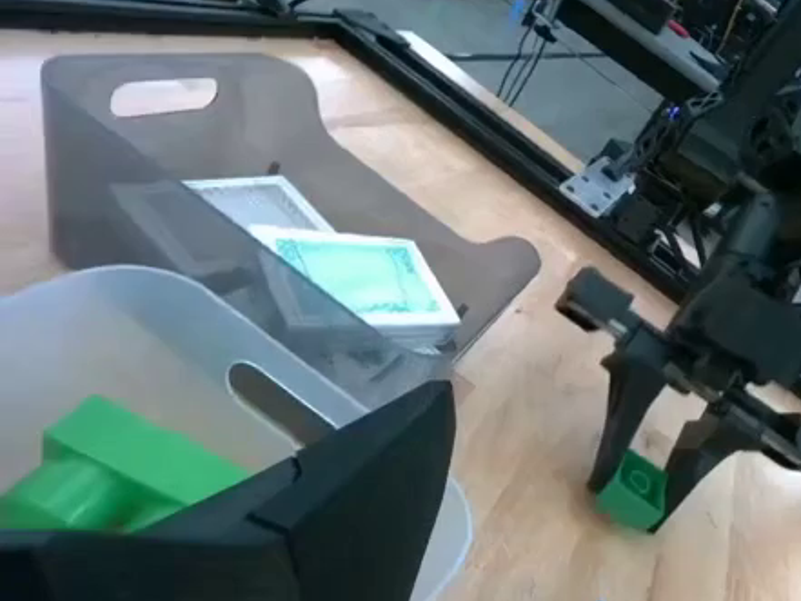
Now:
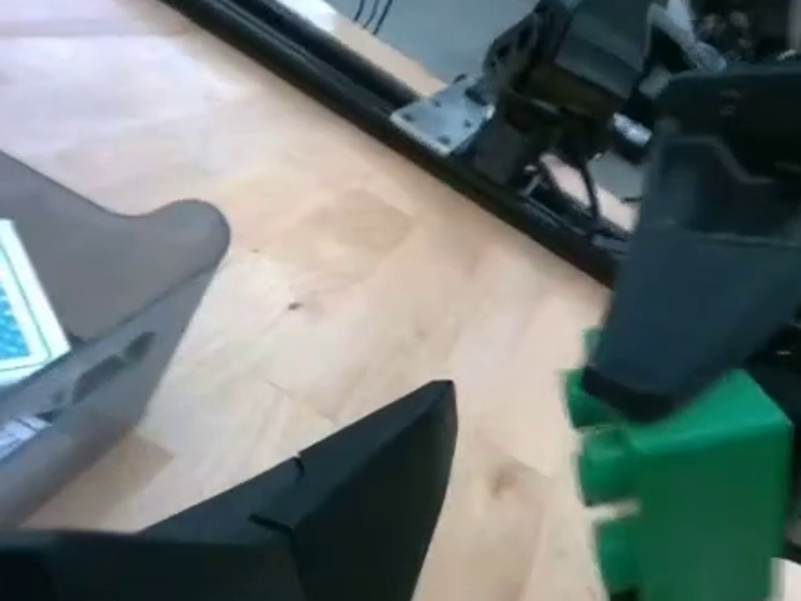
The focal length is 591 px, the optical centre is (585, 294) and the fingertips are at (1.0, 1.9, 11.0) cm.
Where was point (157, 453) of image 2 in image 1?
[467, 384]
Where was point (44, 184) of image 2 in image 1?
[425, 220]
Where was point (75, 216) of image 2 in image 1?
[445, 241]
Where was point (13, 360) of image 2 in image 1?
[435, 312]
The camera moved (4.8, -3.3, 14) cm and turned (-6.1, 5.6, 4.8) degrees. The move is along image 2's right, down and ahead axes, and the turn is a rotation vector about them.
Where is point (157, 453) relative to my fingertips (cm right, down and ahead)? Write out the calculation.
In image 1: (467, 384)
Lens distortion: small
With the camera's turn undone = (467, 384) rotated by (6.1, -5.6, -4.8) degrees = (413, 334)
Disparity in x = 413 − 157 = 256 px
Pixels from centre = 413 − 585 = -172 px
Depth = (focal length × move right − pixels from centre × move ahead) ÷ disparity = (591 × 4.8 − (-172) × 14) ÷ 256 = (2836.8 − (-2408)) ÷ 256 = 5244.8 ÷ 256 = 20.5 cm
Right of the camera ≈ -15.1 cm
Down from the camera ≈ 5.6 cm
Offset = (right, down, depth) − fingertips = (-15.1, 5.6, 20.5) − (1.0, 1.9, 11.0) = (-16.1, 3.7, 9.5) cm
Would the fingertips close on that exact spot? no
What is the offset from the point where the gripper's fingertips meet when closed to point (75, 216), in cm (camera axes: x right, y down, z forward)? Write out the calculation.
In image 1: (445, 241)
Lens distortion: small
With the camera's turn undone = (445, 241) rotated by (6.1, -5.6, -4.8) degrees = (373, 189)
Disparity in x = 373 − 75 = 298 px
Pixels from centre = 373 − 585 = -212 px
Depth = (focal length × move right − pixels from centre × move ahead) ÷ disparity = (591 × 4.8 − (-212) × 14) ÷ 298 = (2836.8 − (-2968)) ÷ 298 = 5804.8 ÷ 298 = 19.5 cm
Right of the camera ≈ -17.1 cm
Down from the camera ≈ -2.6 cm
Offset = (right, down, depth) − fingertips = (-17.1, -2.6, 19.5) − (1.0, 1.9, 11.0) = (-18.1, -4.5, 8.5) cm
Would the fingertips close on that exact spot? no
